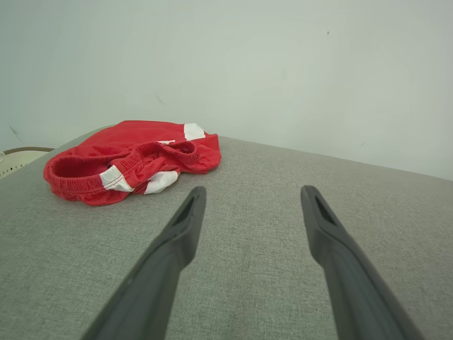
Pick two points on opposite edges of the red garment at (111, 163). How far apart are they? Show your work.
Actual size ≈ 22.7 cm
Endpoints: (46, 180), (217, 137)
Size in the image = √((217 - 46)² + (180 - 137)²) = 176 px
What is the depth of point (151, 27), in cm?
54.9
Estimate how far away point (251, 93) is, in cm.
59.9
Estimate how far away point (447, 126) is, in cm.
60.5
